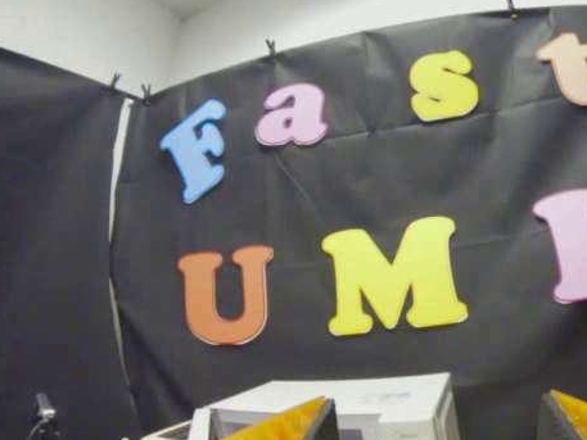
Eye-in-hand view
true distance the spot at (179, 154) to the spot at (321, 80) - 51.1 centimeters.
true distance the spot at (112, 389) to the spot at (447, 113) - 133.2 centimeters.
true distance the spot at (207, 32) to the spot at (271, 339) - 178.3 centimeters.
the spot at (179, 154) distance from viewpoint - 126.4 centimeters.
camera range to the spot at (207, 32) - 196.3 centimeters.
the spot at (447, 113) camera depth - 101.2 centimeters.
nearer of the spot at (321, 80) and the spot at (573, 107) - The spot at (573, 107).
